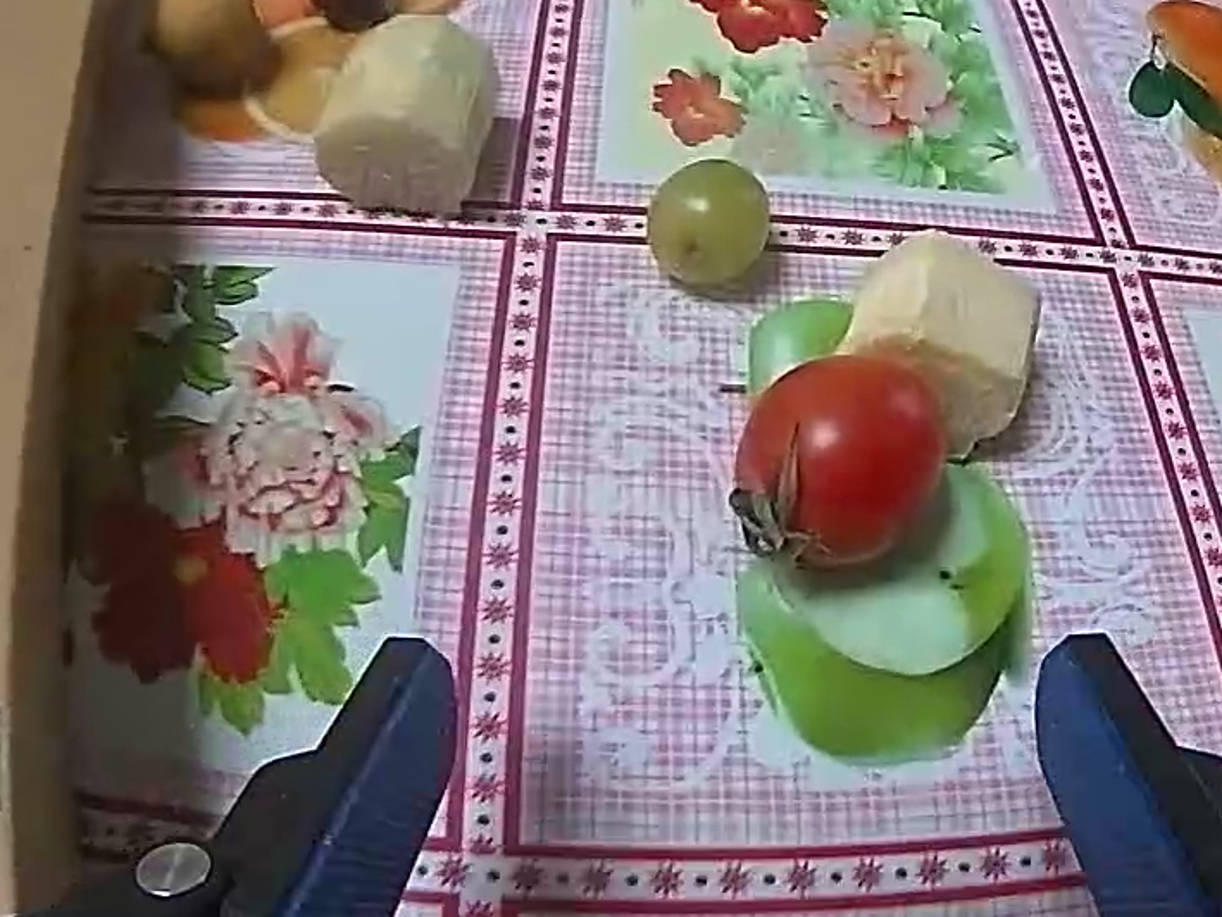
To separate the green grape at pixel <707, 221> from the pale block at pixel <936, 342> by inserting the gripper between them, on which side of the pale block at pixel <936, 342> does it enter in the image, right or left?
Left

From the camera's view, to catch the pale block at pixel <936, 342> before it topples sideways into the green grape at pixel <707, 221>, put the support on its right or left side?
Left

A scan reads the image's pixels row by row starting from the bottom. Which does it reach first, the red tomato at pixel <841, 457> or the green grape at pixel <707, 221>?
The red tomato

